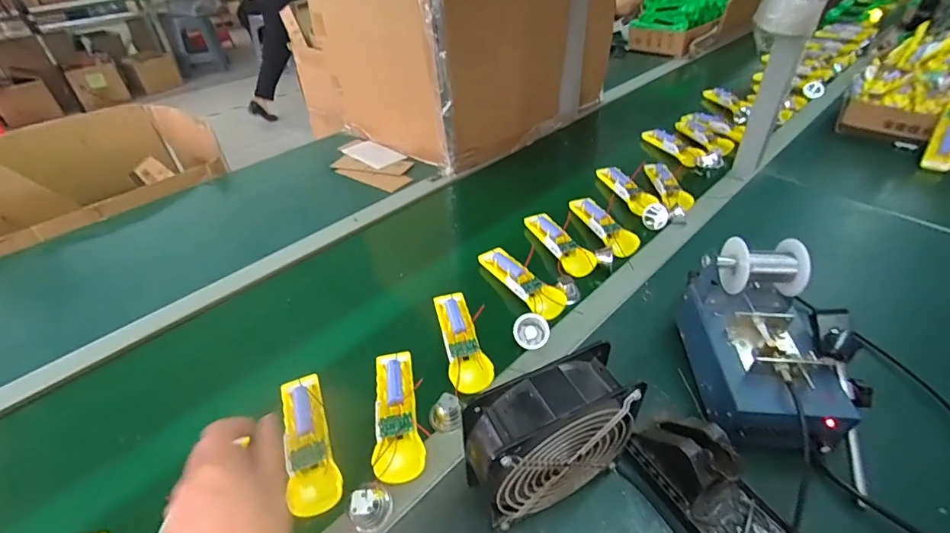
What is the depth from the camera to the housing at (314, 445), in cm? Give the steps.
Edge pixels: (308, 375), (316, 516)
Real span across the line of sight: about 15.7 cm
Apparent span = sqrt((316 - 308)^2 + (516 - 375)^2) = 141 px
Focal length: about 450 px
Distance = focal length * real span / apparent span = 450 * 15.7 / 141 = 50.1 cm
